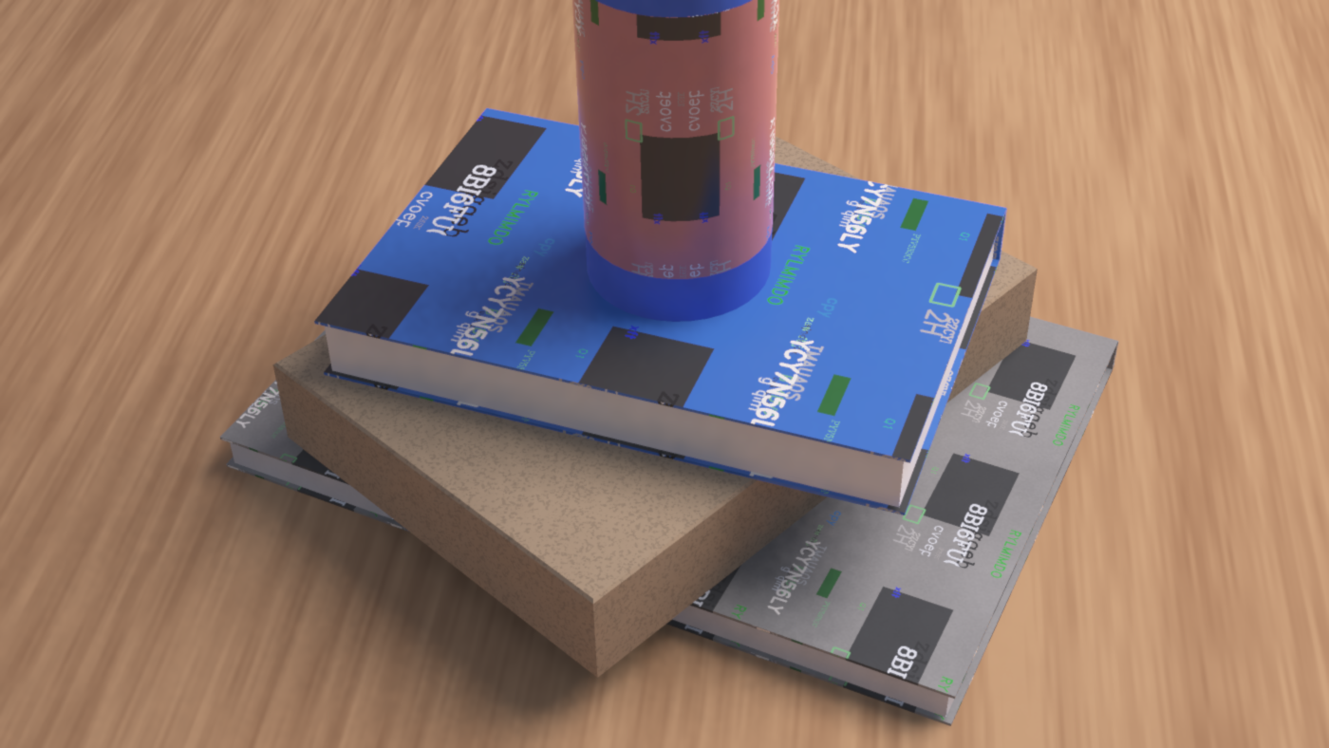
The distance from pixel (610, 607) to the book at (689, 391) is six centimetres.
The camera sees the book at (689, 391) at a depth of forty-eight centimetres.
The estimated depth of pixel (1252, 133) from the camera is sixty-eight centimetres.
Between pixel (907, 371) and pixel (1294, 157), the lens is nearest to pixel (907, 371).
Seen from the camera, pixel (686, 342) lies at a depth of forty-nine centimetres.
The distance from the camera to pixel (457, 662) is forty-nine centimetres.
